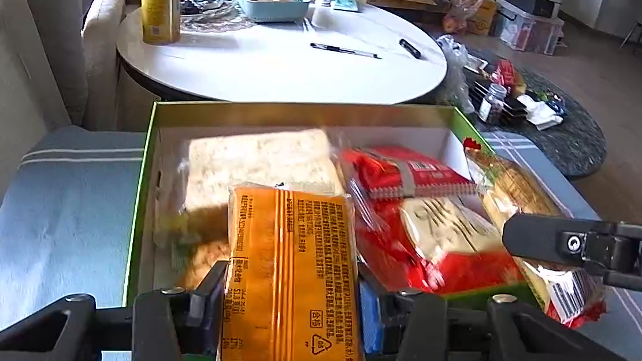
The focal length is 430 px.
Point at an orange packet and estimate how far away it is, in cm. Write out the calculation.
Location: (291, 278)
Opposite edges: (226, 286), (356, 290)
Span in pixels = √((356 - 226)² + (290 - 286)²) = 130 px
Real span ≈ 3.9 cm
Depth = focal length · real span / span in pixels = 430 · 3.9 / 130 = 12.9 cm
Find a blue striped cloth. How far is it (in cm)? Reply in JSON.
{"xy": [63, 226], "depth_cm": 30.5}
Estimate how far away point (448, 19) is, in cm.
236.2
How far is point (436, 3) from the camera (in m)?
2.32
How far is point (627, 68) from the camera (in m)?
2.79
